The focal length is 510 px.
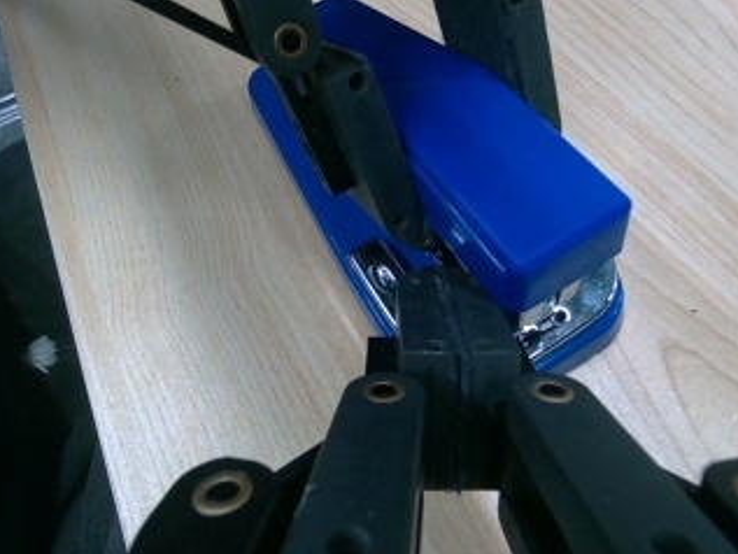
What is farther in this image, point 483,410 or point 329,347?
point 329,347

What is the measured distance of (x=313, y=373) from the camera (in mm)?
129

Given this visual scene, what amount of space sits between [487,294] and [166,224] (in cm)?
11.7

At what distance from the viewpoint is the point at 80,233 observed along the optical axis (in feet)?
0.54

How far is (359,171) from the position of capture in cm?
8.8

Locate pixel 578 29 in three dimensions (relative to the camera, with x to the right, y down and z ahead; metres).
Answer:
(0.073, -0.087, 0.172)

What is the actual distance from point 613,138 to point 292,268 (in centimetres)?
10.3

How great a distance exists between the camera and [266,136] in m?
0.17

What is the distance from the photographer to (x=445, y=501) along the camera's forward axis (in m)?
0.11

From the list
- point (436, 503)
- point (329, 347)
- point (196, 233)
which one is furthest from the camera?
point (196, 233)

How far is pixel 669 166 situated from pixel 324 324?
108 mm

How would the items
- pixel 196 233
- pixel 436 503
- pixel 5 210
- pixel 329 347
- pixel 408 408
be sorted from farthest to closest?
pixel 5 210
pixel 196 233
pixel 329 347
pixel 436 503
pixel 408 408

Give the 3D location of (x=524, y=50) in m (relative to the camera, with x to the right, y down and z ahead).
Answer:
(0.028, -0.040, 0.089)

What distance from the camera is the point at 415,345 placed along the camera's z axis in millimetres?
67

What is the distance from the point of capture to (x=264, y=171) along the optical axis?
163 millimetres

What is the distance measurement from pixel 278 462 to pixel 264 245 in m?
0.06

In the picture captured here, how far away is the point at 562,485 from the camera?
0.164 ft

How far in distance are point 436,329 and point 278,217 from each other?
0.309 feet

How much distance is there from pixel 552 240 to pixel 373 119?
1.37 inches

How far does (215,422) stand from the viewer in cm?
12.7

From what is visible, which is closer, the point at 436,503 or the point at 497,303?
the point at 497,303

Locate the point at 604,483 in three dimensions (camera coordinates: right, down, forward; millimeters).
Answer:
(23, 20, 48)
